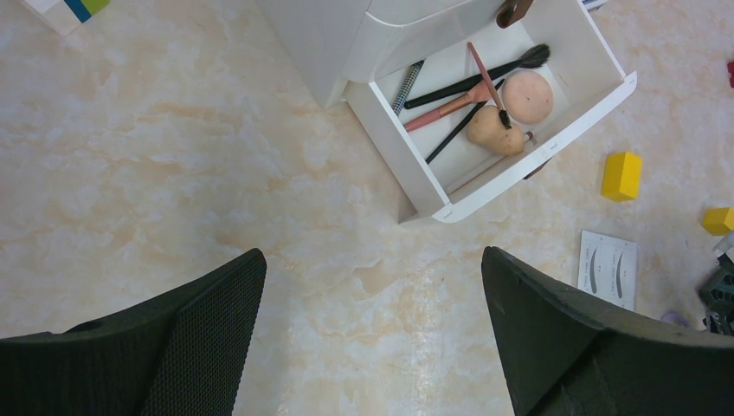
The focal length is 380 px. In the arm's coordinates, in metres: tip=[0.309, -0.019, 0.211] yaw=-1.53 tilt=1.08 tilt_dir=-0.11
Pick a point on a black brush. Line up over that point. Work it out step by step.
Black brush: at (533, 58)
Going straight down, the gripper lands at: (314, 268)
Gap right in the picture ≈ 0.217 m
Gap up in the picture ≈ 0.218 m
Picture right, in the arm's axes = (cos(yaw), sin(yaw)) = (cos(-1.53), sin(-1.53)) = (0.041, -0.999)
Picture up, in the arm's axes = (-sin(yaw), cos(yaw)) = (0.999, 0.041)
Move = gap right × picture right + gap up × picture up = 0.217 × (0.041, -0.999) + 0.218 × (0.999, 0.041) = (0.227, -0.208) m
Target = tip + move = (0.309, -0.019) + (0.227, -0.208) = (0.536, -0.227) m
Length of the move = √(0.227² + (-0.208)²) = 0.308 m
Lined up before the move (within 0.02 m)? 0.308 ≥ 0.02, so no
